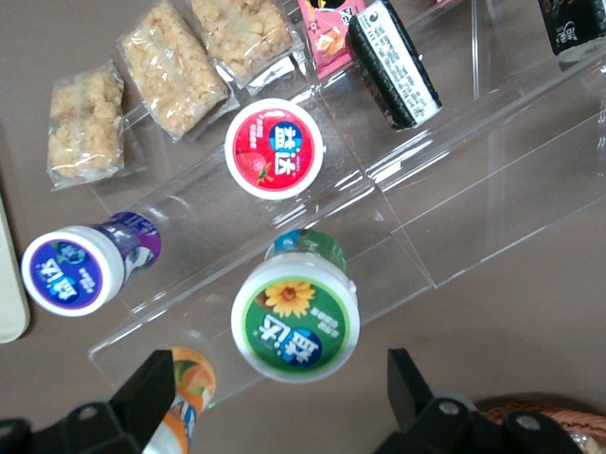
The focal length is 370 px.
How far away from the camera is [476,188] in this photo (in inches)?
14.36

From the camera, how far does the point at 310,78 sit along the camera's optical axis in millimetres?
346

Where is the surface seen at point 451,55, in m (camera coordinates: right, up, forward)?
(0.136, 0.163, 0.342)

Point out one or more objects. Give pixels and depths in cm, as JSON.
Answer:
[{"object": "green gum", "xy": [295, 317], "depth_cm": 15.3}]

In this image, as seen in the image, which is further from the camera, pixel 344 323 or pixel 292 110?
pixel 292 110

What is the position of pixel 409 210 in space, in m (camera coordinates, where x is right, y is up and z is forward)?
(0.104, 0.018, 0.373)

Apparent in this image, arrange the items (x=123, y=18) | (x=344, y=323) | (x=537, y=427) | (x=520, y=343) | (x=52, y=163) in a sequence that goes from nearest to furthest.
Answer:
(x=537, y=427) < (x=344, y=323) < (x=52, y=163) < (x=123, y=18) < (x=520, y=343)

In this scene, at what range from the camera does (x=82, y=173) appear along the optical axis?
322 millimetres

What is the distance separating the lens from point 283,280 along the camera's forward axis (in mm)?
150

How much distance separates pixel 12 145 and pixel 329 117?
0.334 meters

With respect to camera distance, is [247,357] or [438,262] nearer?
[247,357]

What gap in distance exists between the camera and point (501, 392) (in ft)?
1.335

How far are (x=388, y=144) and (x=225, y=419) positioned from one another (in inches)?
14.38

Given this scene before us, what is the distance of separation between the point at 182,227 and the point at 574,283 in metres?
0.416

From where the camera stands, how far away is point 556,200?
0.363 metres

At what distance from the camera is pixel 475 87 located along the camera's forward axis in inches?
13.65

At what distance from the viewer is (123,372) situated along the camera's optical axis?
0.847ft

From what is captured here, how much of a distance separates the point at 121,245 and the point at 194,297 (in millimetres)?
59
